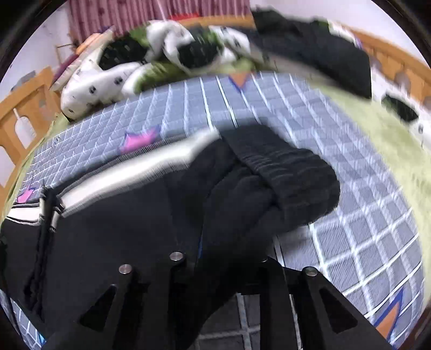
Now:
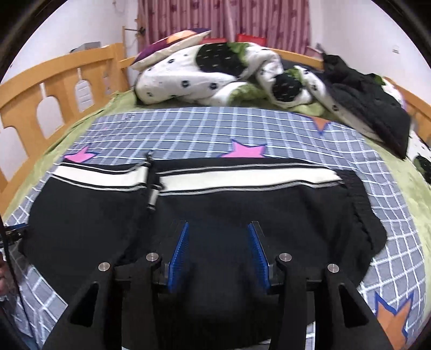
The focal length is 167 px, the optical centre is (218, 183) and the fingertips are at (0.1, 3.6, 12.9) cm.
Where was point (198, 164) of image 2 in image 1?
[78, 176]
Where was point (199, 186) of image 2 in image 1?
[81, 198]
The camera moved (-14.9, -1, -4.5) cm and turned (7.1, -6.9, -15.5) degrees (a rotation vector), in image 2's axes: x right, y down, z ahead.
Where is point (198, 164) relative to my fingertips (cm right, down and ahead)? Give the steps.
Same point in image 1: (78, 176)
Lens distortion: too large to triangulate
Depth by eye ≈ 26.4 cm
Right of the camera = (x - centre x) * depth / focal length = (198 - 218) * 26.4 / 167 = -3.2 cm
Down from the camera = (y - centre y) * depth / focal length = (164 - 183) * 26.4 / 167 = -3.0 cm
From the fingertips = (right, down, depth) - fingertips = (-3.2, -3.0, 26.4) - (0.1, 3.6, 12.9) = (-3.3, -6.6, 13.5) cm
Between the fingers? no
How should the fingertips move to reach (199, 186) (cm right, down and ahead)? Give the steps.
Same point in image 1: (81, 198)
Lens distortion: too large to triangulate
Depth by eye ≈ 24.2 cm
Right of the camera = (x - centre x) * depth / focal length = (199 - 218) * 24.2 / 167 = -2.8 cm
Down from the camera = (y - centre y) * depth / focal length = (186 - 183) * 24.2 / 167 = 0.4 cm
From the fingertips = (right, down, depth) - fingertips = (-2.8, 0.4, 24.2) - (0.1, 3.6, 12.9) = (-2.9, -3.2, 11.3) cm
Between the fingers? no
